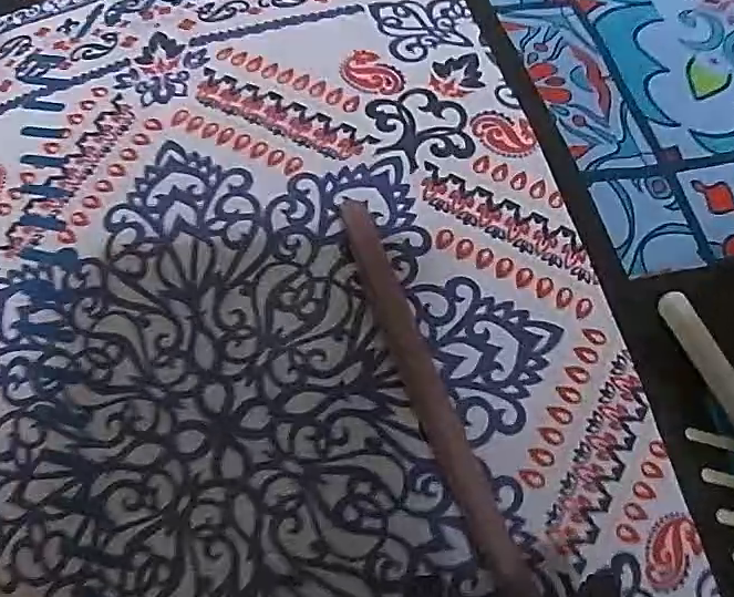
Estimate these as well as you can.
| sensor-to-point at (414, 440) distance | 0.14 m. |
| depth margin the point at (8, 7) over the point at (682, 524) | 0.07 m. |
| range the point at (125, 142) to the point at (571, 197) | 0.12 m. |
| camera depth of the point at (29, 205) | 0.16 m. |
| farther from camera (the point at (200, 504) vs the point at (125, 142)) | The point at (125, 142). |
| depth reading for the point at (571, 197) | 0.16 m. |
